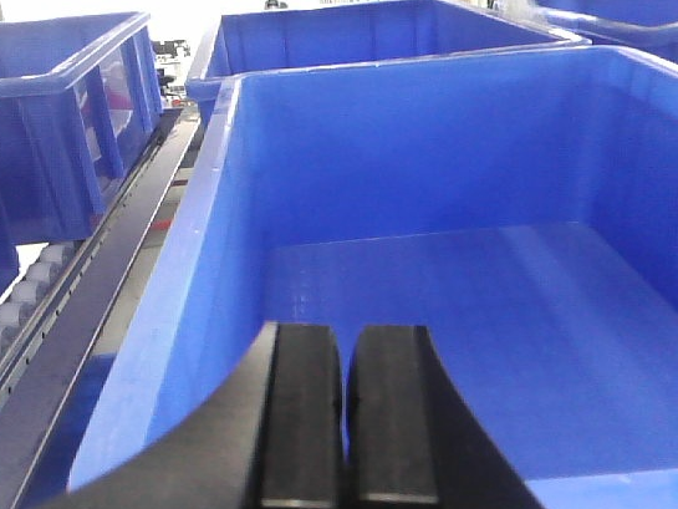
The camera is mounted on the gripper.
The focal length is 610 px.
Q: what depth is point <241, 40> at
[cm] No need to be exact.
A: It's roughly 88 cm from the lens.
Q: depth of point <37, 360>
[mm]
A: I'd estimate 450 mm.
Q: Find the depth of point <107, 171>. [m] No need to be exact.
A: About 0.68 m from the camera.
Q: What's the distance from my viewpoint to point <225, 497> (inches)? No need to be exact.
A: I'd estimate 3 in.
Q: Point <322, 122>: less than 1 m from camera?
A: Yes
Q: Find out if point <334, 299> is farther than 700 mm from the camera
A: No
